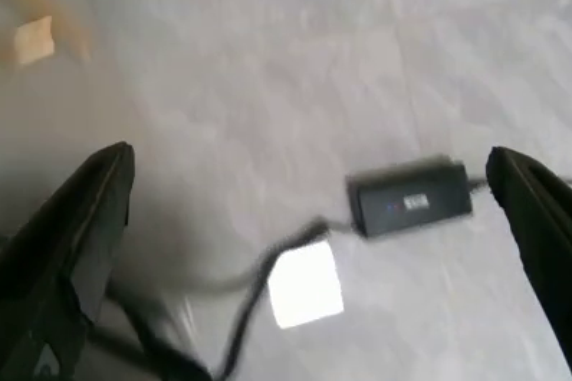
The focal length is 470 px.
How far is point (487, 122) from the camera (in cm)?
85.9
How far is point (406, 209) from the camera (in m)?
0.81
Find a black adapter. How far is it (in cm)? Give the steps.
Position in the image: (411, 194)
Edges: (350, 209), (468, 182)
Span in pixels = √((468 - 350)² + (209 - 182)²) = 121 px
Actual span ≈ 21.0 cm
Depth = focal length · actual span / span in pixels = 470 · 21.0 / 121 = 81.6 cm
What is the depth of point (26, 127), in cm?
73.6
